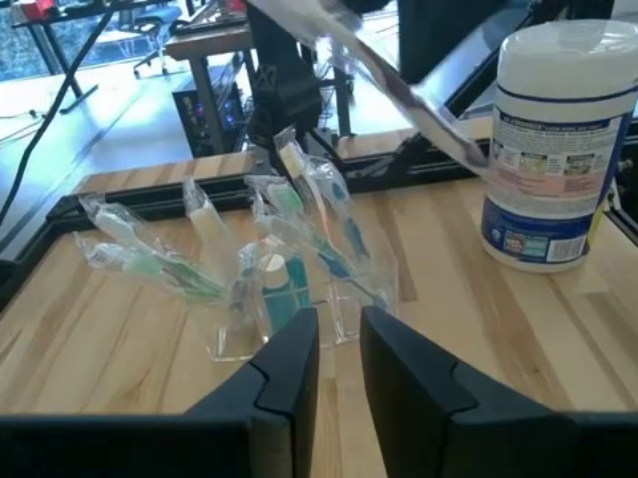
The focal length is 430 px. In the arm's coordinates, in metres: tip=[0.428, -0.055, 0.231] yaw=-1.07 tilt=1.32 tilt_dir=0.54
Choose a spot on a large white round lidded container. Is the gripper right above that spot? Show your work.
Large white round lidded container: pixel (566, 133)
Spot straight below the gripper: below the picture
Gap right in the picture ≈ 0.188 m
Gap up in the picture ≈ 0.248 m
Picture right, in the arm's axes = (cos(yaw), sin(yaw)) = (cos(-1.07), sin(-1.07)) = (0.480, -0.877)
Picture up, in the arm's axes = (-sin(yaw), cos(yaw)) = (0.877, 0.480)
Move = gap right * picture right + gap up * picture up = 0.188 * (0.480, -0.877) + 0.248 * (0.877, 0.480) = (0.308, -0.046) m
Target = tip + move = (0.428, -0.055) + (0.308, -0.046) = (0.736, -0.101) m
Length of the move = sqrt(0.308^2 + (-0.046)^2) = 0.311 m
Lined up (within 0.02 m)? 0.311 >= 0.02, so no
